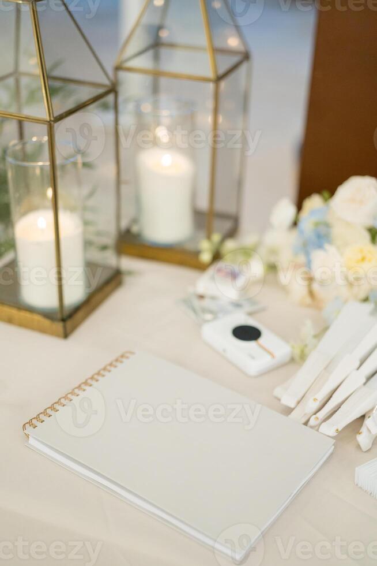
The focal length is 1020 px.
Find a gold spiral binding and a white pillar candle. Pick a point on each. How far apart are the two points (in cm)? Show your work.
Gold spiral binding: at (75, 392), depth: about 110.1 cm
White pillar candle: at (45, 258), depth: about 120.5 cm
Difference across the image: about 15.5 cm
Depth difference = 120.5 - 110.1 = 10.4 cm
Total distance = sqrt(difference across the image^2 + depth difference^2) = sqrt(15.5^2 + 10.4^2) = 18.7 cm
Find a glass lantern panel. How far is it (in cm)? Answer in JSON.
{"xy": [88, 197], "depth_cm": 129.1}
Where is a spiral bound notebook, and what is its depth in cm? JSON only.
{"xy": [182, 449], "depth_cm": 103.6}
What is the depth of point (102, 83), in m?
1.226
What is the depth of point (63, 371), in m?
1.168
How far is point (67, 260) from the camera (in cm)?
122.5
